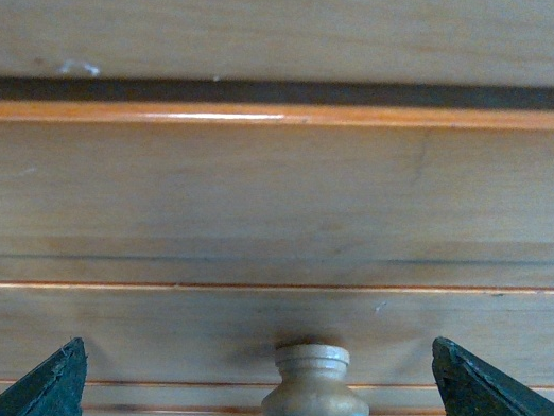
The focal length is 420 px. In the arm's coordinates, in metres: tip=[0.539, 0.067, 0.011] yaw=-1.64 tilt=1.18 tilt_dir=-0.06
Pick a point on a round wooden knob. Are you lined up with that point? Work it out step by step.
Round wooden knob: at (312, 405)
Spot straight below the gripper: (250, 349)
Offset right in the picture: about 0.014 m
Offset up in the picture: about -0.012 m
Picture right, in the arm's axes = (cos(yaw), sin(yaw)) = (cos(-1.64), sin(-1.64)) = (-0.069, -0.998)
Picture up, in the arm's axes = (-sin(yaw), cos(yaw)) = (0.998, -0.069)
Move = offset right * picture right + offset up * picture up = 0.014 * (-0.069, -0.998) + (-0.012) * (0.998, -0.069) = (-0.013, -0.013) m
Goal = tip + move = (0.539, 0.067) + (-0.013, -0.013) = (0.526, 0.054) m
Distance to move = sqrt((-0.013)^2 + (-0.013)^2) = 0.018 m
Lined up (within 0.02 m)? 0.018 < 0.02, so yes
